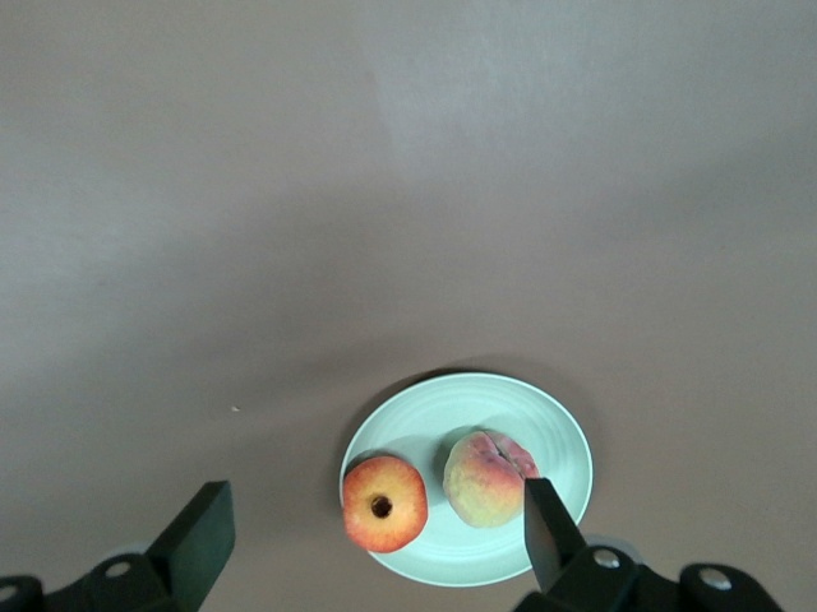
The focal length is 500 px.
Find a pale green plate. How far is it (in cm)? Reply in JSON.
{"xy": [429, 415], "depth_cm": 43.7}
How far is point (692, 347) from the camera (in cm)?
43.1
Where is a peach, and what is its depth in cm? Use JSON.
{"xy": [489, 466], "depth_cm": 39.5}
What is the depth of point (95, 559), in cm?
48.0
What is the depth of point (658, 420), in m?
0.453
